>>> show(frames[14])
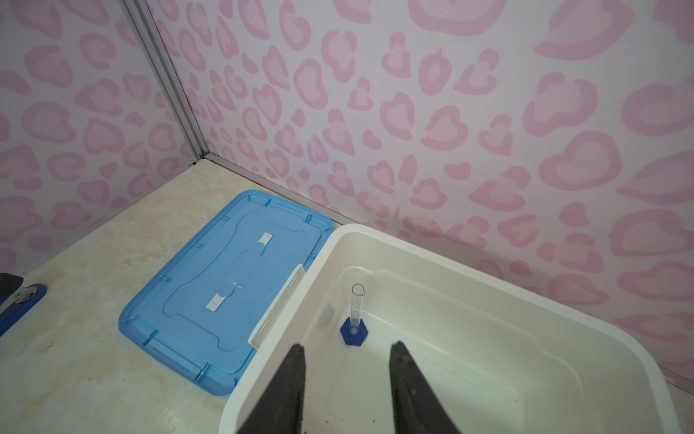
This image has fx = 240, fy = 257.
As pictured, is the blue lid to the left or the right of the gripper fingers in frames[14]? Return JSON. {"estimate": "left"}
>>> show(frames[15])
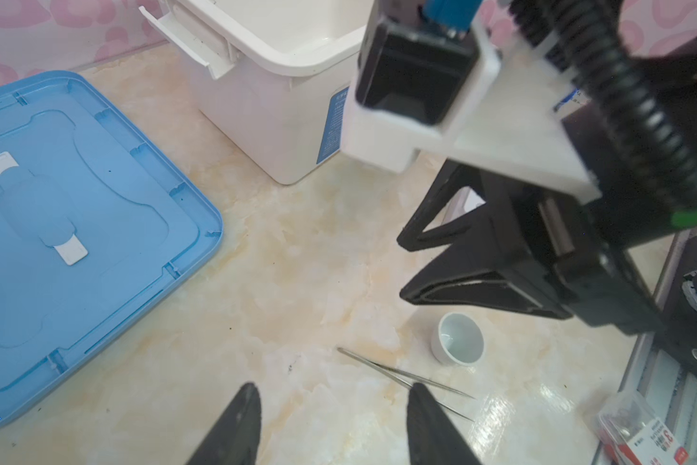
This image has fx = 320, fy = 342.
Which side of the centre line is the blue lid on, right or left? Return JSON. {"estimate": "left"}
